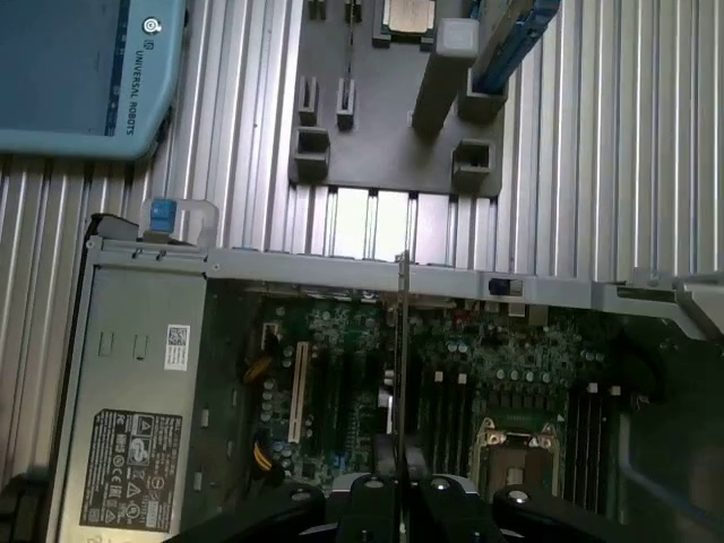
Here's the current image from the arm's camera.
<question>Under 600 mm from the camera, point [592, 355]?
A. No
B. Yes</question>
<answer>B.</answer>
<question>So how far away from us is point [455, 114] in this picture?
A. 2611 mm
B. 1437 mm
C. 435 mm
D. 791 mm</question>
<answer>C.</answer>
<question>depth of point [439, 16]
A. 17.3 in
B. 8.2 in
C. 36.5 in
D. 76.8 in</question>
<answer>A.</answer>
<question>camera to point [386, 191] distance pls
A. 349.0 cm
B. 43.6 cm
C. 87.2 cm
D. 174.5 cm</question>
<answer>B.</answer>
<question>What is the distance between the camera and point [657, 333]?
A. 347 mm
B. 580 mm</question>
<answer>A.</answer>
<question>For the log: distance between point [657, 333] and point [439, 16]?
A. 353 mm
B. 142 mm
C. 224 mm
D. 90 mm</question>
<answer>A.</answer>
